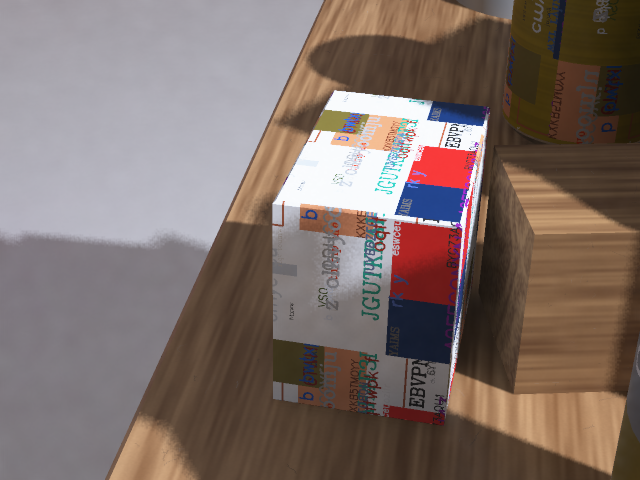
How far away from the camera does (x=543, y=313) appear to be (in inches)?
12.91

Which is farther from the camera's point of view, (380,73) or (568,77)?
(380,73)

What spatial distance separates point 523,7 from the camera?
1.539 ft

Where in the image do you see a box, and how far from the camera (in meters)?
(377, 255), 0.305 meters

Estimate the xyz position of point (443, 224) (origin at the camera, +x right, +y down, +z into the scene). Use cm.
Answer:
(3.2, -0.4, 29.6)

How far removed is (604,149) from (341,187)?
0.099 meters

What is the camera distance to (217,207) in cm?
211.0

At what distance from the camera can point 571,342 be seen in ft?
1.096

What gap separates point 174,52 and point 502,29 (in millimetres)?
2227

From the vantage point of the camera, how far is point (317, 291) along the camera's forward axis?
0.315 meters

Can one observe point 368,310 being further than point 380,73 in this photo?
No

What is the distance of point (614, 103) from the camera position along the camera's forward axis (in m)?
0.467

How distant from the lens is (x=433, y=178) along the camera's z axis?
316 mm

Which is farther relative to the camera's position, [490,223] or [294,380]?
[490,223]

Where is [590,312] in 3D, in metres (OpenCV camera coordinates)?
(0.078, 0.021, 0.329)

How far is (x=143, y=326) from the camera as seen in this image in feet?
5.842

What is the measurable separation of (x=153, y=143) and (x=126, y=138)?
6.2 cm

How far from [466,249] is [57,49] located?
8.447 ft
